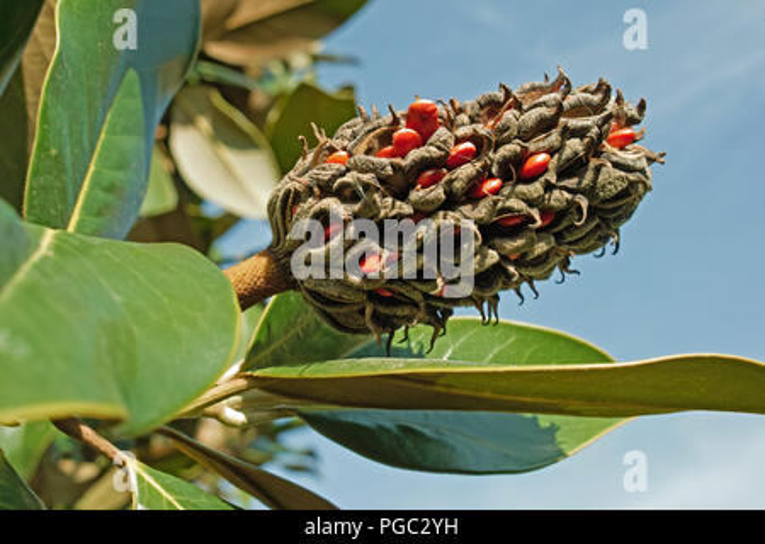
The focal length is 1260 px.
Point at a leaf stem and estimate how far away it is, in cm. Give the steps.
Location: (89, 437)
Edge pixels: (53, 420), (123, 458)
Size in the image = √((123 − 53)² + (458 − 420)²) = 80 px
Physical size ≈ 1.9 cm
Depth = focal length × physical size ÷ size in the image = 1260 × 1.9 ÷ 80 = 29.9 cm
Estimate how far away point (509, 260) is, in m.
0.28
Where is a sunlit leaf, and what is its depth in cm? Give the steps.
Location: (250, 476)
Edge pixels: (162, 432), (332, 509)
Size in the image = √((332 − 162)² + (509 − 432)²) = 187 px
Physical size ≈ 4.9 cm
Depth = focal length × physical size ÷ size in the image = 1260 × 4.9 ÷ 187 = 33.0 cm
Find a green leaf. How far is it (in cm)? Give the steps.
Location: (430, 429)
Edge pixels: (250, 351), (594, 439)
Size in the image = √((594 − 250)² + (439 − 351)²) = 355 px
Physical size ≈ 9.5 cm
Depth = focal length × physical size ÷ size in the image = 1260 × 9.5 ÷ 355 = 33.7 cm
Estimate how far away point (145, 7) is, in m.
0.32
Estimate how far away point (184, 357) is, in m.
0.22
